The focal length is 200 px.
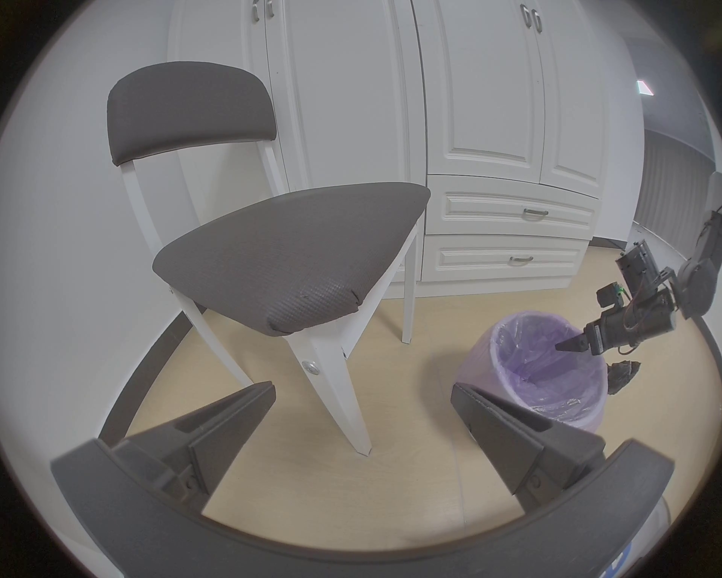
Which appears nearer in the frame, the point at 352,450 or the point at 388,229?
the point at 388,229

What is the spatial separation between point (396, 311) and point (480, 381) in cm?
45.7

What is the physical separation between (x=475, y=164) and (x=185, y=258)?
671 millimetres

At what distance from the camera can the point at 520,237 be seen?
1.842 ft

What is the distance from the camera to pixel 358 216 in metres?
0.17

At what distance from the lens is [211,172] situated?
46.9 cm

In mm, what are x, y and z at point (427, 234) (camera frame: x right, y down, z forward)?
(213, -173, 593)

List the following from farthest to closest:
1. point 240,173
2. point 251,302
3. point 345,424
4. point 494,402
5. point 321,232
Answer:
point 240,173 → point 345,424 → point 321,232 → point 251,302 → point 494,402

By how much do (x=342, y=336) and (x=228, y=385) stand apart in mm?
575

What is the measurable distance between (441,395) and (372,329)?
299 mm

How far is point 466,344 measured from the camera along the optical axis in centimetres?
55.1

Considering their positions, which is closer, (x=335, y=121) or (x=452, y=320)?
(x=335, y=121)

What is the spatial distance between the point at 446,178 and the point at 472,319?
18.56 inches

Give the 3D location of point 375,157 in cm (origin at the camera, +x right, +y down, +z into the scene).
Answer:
(4.0, -35.7, 46.9)

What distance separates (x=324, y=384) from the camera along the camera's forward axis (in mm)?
147

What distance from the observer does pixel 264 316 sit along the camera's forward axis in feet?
0.28

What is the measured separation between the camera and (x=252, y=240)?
0.16 meters

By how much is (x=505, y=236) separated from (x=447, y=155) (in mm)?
341

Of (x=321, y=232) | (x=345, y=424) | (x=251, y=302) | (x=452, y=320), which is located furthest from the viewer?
(x=452, y=320)

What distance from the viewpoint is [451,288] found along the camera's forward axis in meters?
0.72

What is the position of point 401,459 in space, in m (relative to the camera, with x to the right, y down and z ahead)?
(0.085, 0.358, 0.324)

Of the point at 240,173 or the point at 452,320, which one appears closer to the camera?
the point at 240,173

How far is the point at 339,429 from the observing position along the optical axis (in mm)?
389
